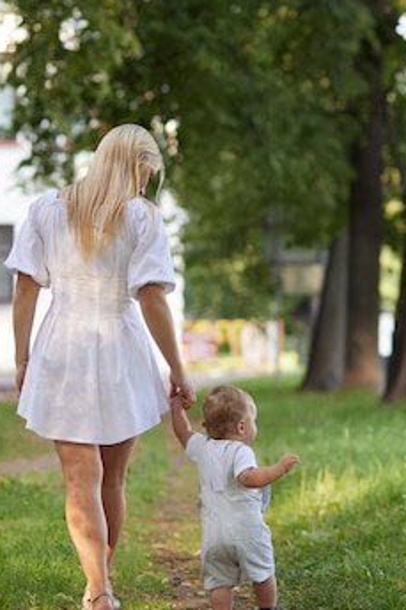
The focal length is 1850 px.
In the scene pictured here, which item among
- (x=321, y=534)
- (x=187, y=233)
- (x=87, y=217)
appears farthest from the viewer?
(x=187, y=233)

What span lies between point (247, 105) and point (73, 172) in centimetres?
293

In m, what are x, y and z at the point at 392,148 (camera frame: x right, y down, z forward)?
(3.32, -2.75, 32.44)

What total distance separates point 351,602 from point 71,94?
17.7 meters

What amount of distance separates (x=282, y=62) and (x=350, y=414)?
9971 millimetres

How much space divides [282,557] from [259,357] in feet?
147

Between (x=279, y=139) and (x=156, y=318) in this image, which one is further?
(x=279, y=139)

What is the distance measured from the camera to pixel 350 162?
1255 inches

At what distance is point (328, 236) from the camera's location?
33.2 metres

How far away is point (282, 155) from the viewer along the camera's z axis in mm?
28243

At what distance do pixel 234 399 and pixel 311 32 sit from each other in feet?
73.6

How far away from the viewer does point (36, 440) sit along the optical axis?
2120 centimetres

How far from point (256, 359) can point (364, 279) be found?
23056 mm

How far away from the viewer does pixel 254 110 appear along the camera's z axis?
92.5 ft

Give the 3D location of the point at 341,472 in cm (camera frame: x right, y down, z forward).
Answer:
(105, 127, 1411)

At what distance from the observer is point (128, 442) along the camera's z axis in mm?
8282

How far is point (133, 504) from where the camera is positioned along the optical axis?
1411cm

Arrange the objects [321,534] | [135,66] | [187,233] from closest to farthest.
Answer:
1. [321,534]
2. [135,66]
3. [187,233]

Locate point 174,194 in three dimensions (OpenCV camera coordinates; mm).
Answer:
(-498, -1947, 32464)

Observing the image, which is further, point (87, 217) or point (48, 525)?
point (48, 525)

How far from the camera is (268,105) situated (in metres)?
28.3

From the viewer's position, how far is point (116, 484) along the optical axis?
27.6 ft

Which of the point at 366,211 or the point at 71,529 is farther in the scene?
the point at 366,211
